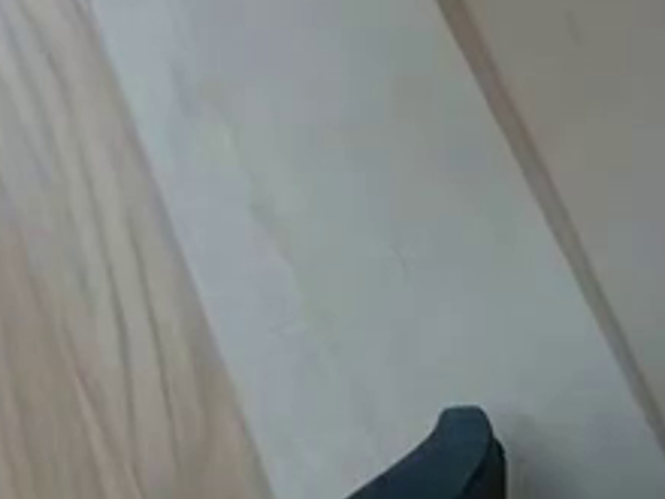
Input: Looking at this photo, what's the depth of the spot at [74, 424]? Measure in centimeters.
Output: around 13.0 centimeters
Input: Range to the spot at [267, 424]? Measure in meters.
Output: around 0.123 meters
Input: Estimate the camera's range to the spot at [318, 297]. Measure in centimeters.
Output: around 12.7 centimeters
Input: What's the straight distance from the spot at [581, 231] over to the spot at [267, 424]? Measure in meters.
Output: around 0.045 meters
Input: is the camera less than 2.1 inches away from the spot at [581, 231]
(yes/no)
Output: no
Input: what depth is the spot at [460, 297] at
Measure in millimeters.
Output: around 122 millimeters
